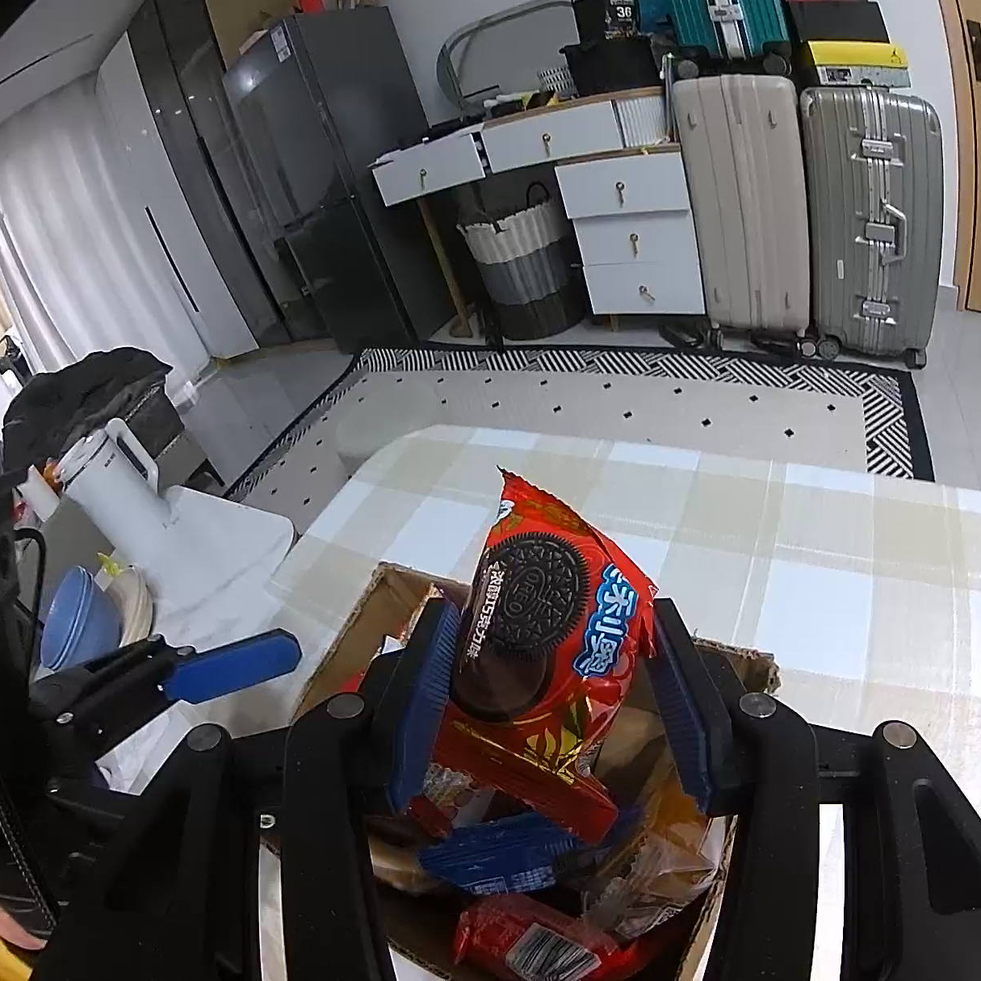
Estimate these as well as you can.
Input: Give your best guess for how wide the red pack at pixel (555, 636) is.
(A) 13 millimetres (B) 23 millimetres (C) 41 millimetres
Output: (C) 41 millimetres
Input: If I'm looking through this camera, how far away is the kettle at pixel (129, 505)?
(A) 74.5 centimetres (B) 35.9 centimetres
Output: (A) 74.5 centimetres
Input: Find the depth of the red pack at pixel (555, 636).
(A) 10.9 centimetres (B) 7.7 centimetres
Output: (A) 10.9 centimetres
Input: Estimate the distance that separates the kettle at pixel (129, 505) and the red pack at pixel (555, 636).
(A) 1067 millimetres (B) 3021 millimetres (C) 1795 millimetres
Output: (A) 1067 millimetres
